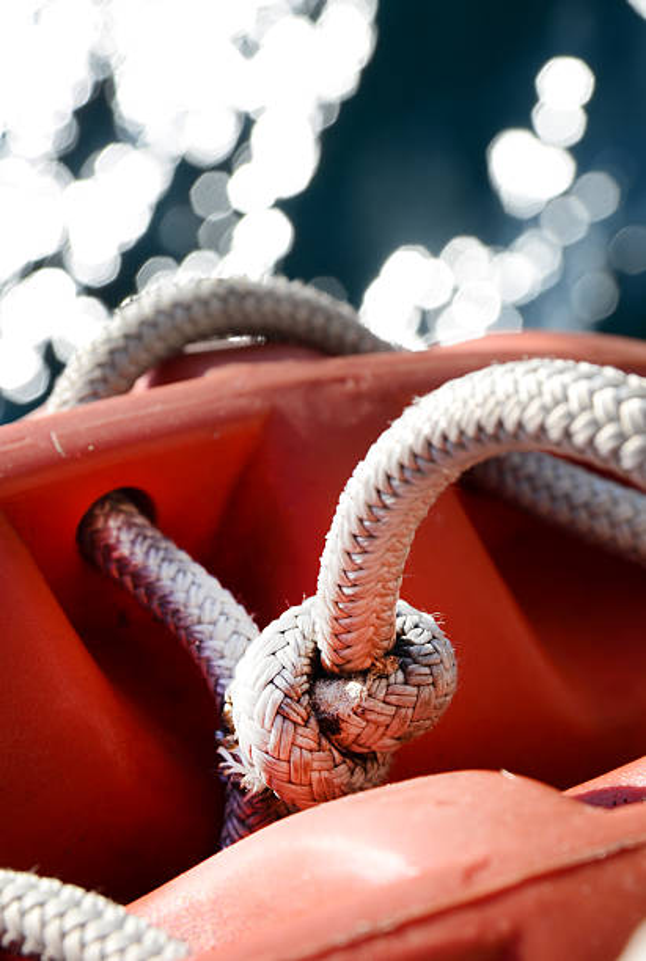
To grasp the knot loop at column 334, row 710, the gripper must open about 5.8 cm.
